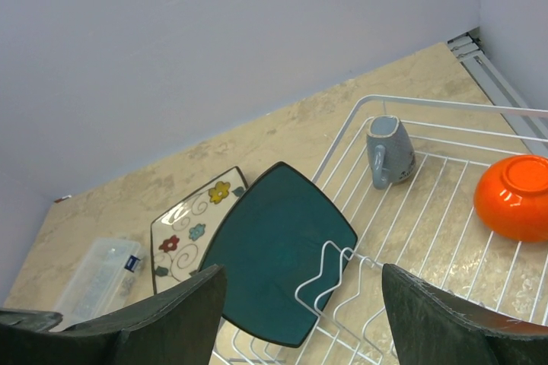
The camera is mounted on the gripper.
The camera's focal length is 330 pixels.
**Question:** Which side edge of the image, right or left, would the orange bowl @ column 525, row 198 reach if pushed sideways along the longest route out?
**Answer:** left

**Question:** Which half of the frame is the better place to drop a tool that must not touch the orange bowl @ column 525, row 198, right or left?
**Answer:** left

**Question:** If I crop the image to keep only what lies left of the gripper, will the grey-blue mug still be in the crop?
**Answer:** no

